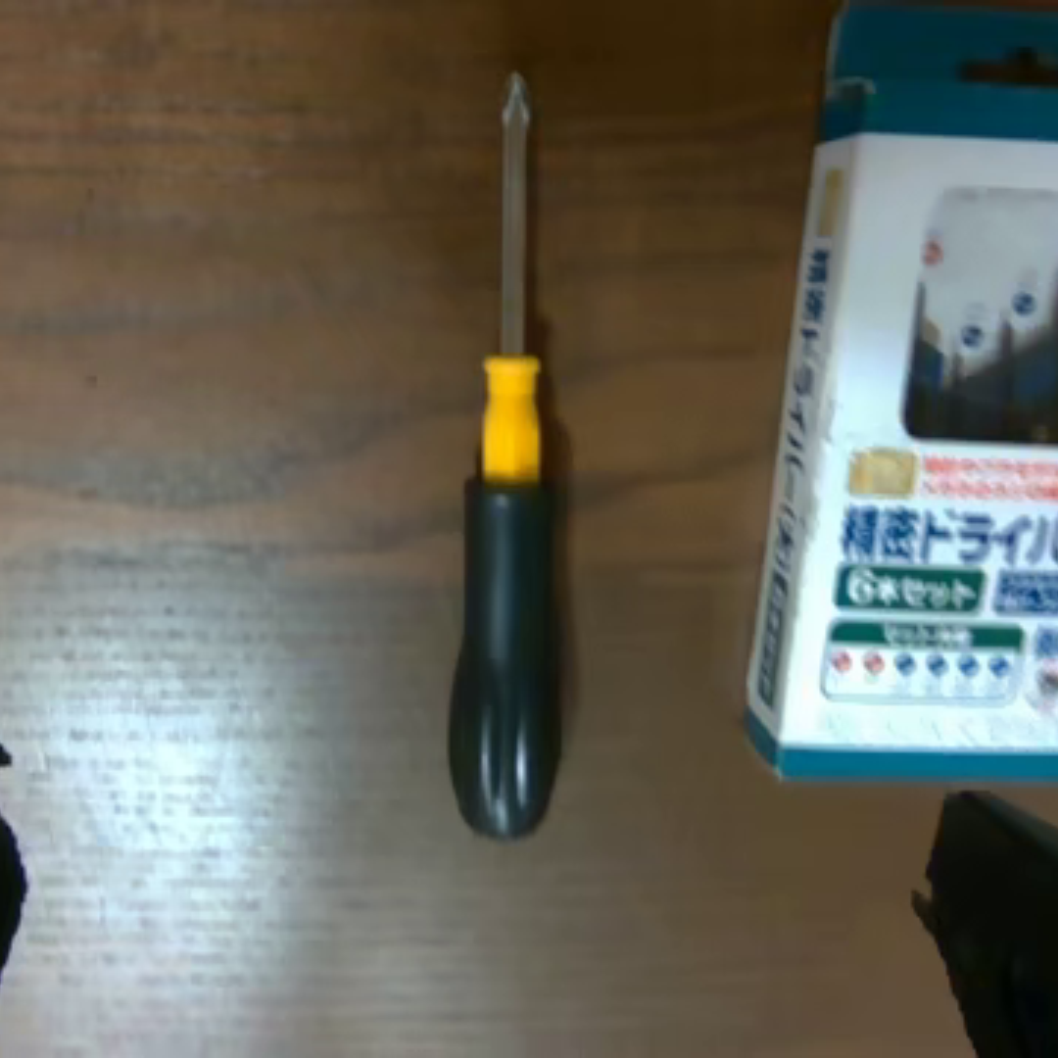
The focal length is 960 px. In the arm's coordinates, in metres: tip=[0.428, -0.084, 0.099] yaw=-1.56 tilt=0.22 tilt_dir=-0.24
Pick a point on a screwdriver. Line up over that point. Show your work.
Screwdriver: pixel (504, 721)
Spot straight below the gripper: (437, 581)
Offset right in the picture ≈ 0.013 m
Offset up in the picture ≈ -0.025 m
Picture right, in the arm's axes = (cos(yaw), sin(yaw)) = (cos(-1.56), sin(-1.56)) = (0.011, -1.000)
Picture up, in the arm's axes = (-sin(yaw), cos(yaw)) = (1.000, 0.011)
Move = offset right * picture right + offset up * picture up = 0.013 * (0.011, -1.000) + (-0.025) * (1.000, 0.011) = (-0.025, -0.013) m
Target = tip + move = (0.428, -0.084) + (-0.025, -0.013) = (0.403, -0.097) m
Distance to move = sqrt((-0.025)^2 + (-0.013)^2) = 0.028 m
Lined up already (within 0.02 m)? 0.028 >= 0.02, so no
